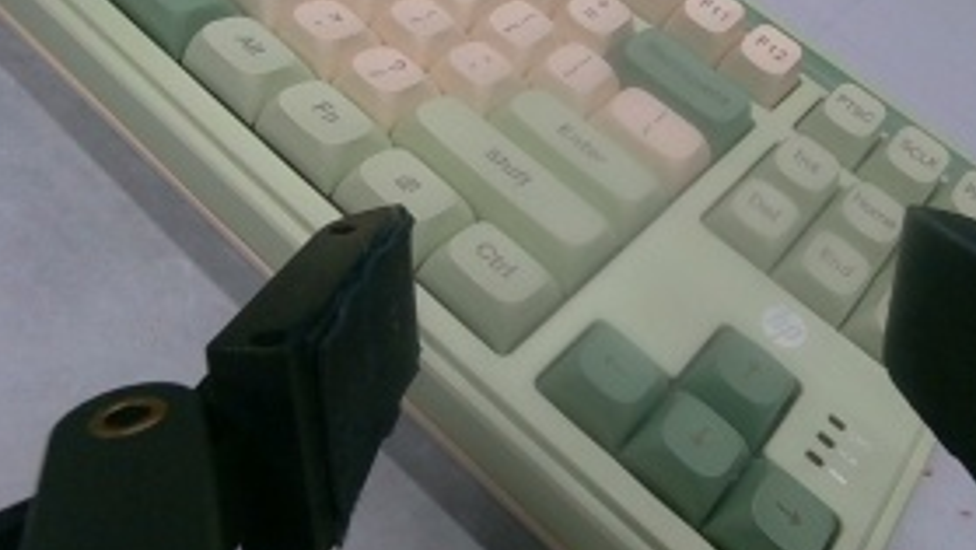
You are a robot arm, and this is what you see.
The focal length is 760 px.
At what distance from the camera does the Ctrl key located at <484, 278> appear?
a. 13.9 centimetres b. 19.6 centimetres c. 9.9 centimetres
a
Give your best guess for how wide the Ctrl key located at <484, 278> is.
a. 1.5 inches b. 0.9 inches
b
